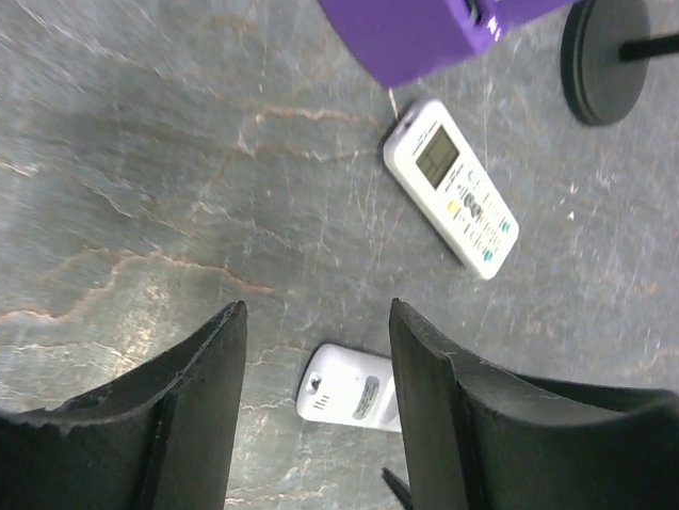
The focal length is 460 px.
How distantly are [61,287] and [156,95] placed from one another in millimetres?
91

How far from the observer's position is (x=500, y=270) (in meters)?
0.37

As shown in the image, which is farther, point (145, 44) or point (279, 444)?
point (279, 444)

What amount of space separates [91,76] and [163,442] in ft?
0.55

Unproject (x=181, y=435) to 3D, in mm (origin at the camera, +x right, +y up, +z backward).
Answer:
(-27, -31, -77)

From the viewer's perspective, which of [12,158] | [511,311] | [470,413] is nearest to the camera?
[470,413]

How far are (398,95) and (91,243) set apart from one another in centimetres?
18.6

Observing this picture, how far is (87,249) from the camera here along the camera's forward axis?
0.627 ft

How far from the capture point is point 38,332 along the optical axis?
0.610 feet

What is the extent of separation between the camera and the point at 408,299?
1.021ft

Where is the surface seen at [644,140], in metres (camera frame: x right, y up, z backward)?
(0.308, 0.116, -0.471)

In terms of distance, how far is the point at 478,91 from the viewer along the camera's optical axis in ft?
1.03

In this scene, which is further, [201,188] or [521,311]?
[521,311]

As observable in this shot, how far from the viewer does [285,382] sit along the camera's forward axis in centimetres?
26.5

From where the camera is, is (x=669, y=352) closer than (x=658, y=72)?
No

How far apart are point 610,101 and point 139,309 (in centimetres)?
39.2

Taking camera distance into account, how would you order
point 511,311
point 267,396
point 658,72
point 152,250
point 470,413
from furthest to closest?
point 658,72
point 511,311
point 267,396
point 152,250
point 470,413

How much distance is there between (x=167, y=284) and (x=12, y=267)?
0.204 feet

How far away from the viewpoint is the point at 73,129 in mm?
180

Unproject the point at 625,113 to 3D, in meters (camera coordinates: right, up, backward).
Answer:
(0.247, 0.122, -0.402)

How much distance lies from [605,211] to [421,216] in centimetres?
25.2

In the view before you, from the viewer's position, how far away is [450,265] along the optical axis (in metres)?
0.33

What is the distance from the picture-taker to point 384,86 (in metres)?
0.27
